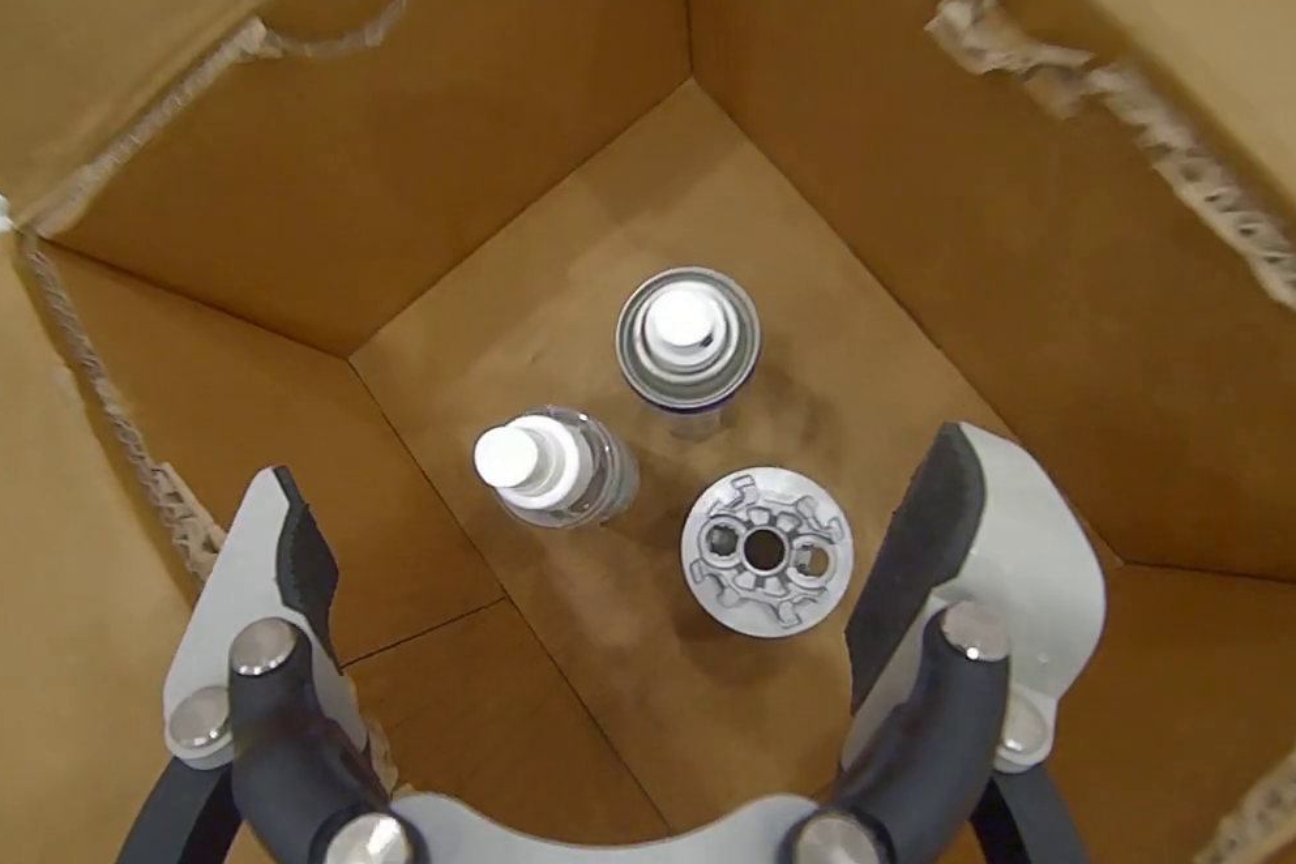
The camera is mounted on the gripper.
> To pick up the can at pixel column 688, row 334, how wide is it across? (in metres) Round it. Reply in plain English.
I'd say 0.05 m.
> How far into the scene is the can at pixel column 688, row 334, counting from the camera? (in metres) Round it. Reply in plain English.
0.19 m from the camera.
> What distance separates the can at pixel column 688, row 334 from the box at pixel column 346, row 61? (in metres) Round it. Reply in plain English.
It comes to 0.13 m.
